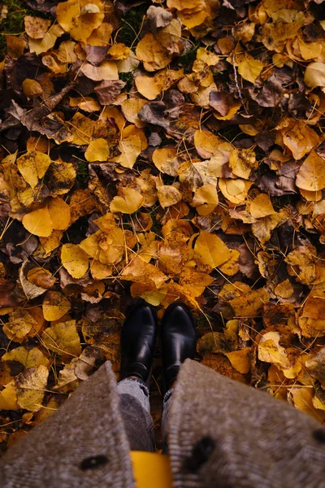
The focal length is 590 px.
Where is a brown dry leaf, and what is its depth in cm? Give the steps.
Position in the image: (158, 82)
Endpoints: (137, 90), (183, 72)
Span in pixels = sqrt((183 - 137)^2 + (90 - 72)^2) = 49 px
Real span ≈ 10.8 cm
Distance from the camera = focal length * real span / span in pixels = 590 * 10.8 / 49 = 130.0 cm
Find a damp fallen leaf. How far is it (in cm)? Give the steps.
Position in the image: (55, 306)
Endpoints: (49, 320), (59, 292)
Span in pixels = sqrt((59 - 49)^2 + (320 - 292)^2) = 30 px
Real span ≈ 6.6 cm
Distance from the camera = focal length * real span / span in pixels = 590 * 6.6 / 30 = 129.8 cm
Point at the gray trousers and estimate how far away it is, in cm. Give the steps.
Position in the image: (140, 415)
Endpoints: (129, 378), (153, 451)
Span in pixels = sqrt((153 - 129)^2 + (451 - 378)^2) = 77 px
Real span ≈ 15.0 cm
Distance from the camera = focal length * real span / span in pixels = 590 * 15.0 / 77 = 114.9 cm
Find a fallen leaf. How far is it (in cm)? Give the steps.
Position in the image: (62, 338)
Endpoints: (45, 328), (80, 350)
Span in pixels = sqrt((80 - 45)^2 + (350 - 328)^2) = 41 px
Real span ≈ 9.0 cm
Distance from the camera = focal length * real span / span in pixels = 590 * 9.0 / 41 = 129.5 cm
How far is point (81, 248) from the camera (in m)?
1.294
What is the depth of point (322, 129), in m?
1.315
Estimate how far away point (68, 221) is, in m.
1.290
